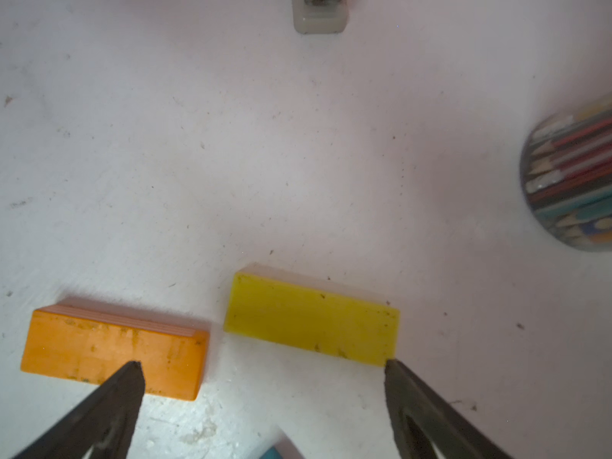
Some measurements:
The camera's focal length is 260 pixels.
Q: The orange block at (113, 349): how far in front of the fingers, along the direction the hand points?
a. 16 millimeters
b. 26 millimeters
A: b.
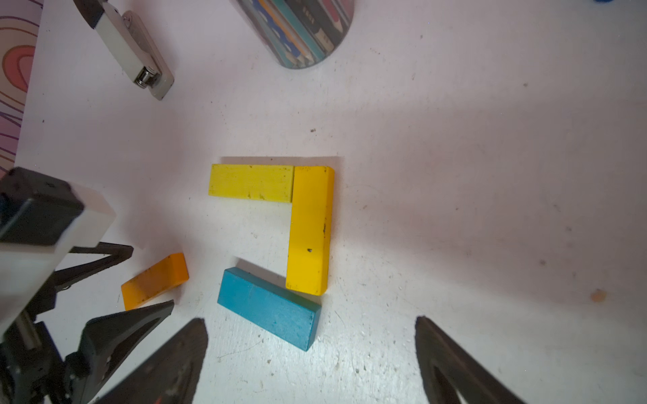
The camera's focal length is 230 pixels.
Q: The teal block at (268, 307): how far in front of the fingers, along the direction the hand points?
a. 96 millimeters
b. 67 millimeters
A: b.
